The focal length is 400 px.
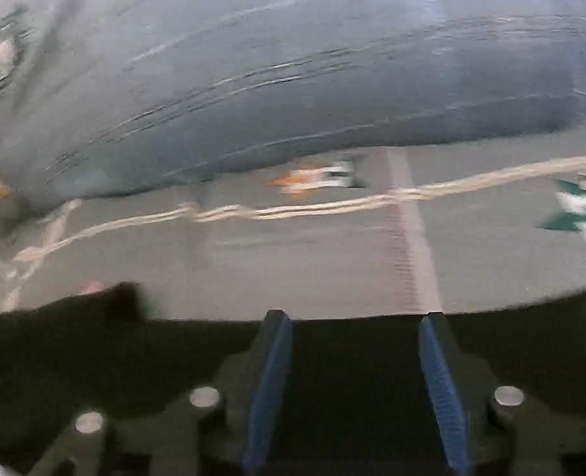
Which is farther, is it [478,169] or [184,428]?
[478,169]

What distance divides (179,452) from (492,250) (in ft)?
0.722

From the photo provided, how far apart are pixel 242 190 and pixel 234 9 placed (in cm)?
20.6

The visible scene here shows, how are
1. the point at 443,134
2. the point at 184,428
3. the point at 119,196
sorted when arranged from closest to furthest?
the point at 184,428, the point at 443,134, the point at 119,196

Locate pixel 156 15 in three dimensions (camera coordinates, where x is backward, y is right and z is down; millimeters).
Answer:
(-405, -174, -262)

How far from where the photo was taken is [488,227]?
24.1 centimetres

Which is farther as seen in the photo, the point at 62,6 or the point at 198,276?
the point at 62,6

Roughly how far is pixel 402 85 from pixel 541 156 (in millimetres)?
165

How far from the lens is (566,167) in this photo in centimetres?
26.3

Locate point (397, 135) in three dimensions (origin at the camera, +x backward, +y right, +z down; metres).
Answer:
(-0.413, 0.113, -0.113)

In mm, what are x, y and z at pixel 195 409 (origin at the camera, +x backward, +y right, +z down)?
(-74, -21, 35)

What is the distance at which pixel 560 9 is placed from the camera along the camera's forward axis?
301 millimetres

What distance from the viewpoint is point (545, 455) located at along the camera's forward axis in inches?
1.99

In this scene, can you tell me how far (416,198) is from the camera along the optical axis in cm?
28.9

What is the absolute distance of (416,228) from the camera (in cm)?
26.1

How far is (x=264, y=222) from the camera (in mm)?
325

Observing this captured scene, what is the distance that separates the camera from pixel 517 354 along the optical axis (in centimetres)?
15.5

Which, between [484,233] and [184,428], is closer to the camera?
[184,428]

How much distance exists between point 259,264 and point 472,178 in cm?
18.0

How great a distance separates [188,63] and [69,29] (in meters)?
0.213

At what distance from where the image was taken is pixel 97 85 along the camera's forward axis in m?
0.451

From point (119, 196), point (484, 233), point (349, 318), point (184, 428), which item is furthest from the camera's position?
point (119, 196)

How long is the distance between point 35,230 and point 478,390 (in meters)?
0.599
